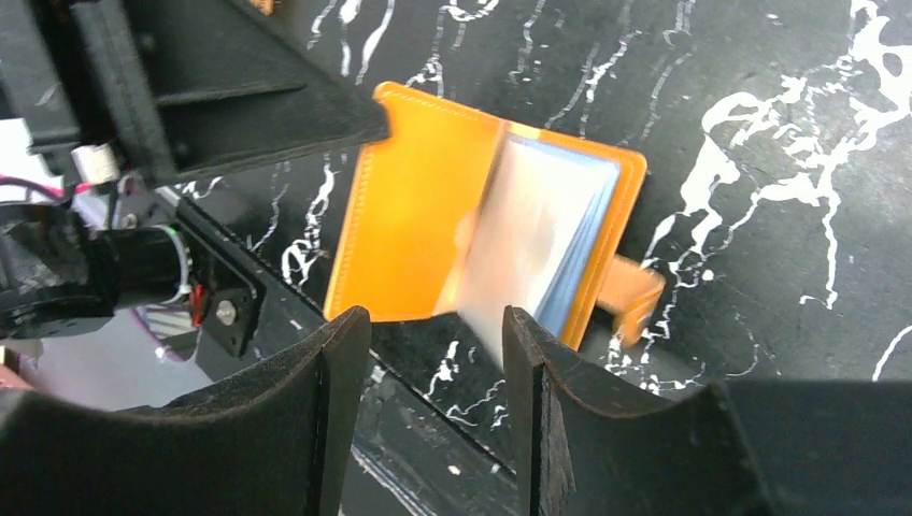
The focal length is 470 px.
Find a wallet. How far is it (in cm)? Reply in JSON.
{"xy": [454, 241], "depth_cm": 22.0}
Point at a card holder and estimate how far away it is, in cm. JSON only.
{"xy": [423, 172], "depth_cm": 19.8}
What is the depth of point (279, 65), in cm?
15.3
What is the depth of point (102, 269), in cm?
32.2
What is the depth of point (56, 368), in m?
0.566
